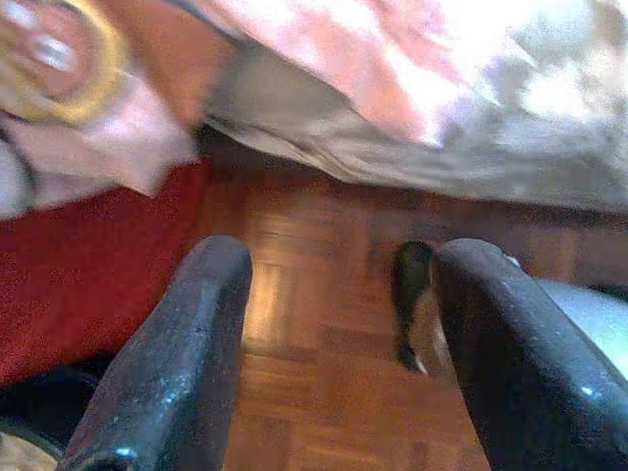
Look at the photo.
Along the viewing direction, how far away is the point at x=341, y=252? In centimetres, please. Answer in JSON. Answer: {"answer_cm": 65.0}
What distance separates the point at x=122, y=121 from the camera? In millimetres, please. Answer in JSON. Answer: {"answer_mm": 222}
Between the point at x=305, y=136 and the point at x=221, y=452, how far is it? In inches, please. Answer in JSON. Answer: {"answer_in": 12.1}
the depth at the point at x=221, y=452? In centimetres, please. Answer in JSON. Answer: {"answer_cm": 7.3}
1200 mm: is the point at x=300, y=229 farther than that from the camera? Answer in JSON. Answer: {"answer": false}
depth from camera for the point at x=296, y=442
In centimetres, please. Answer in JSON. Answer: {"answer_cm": 65.6}
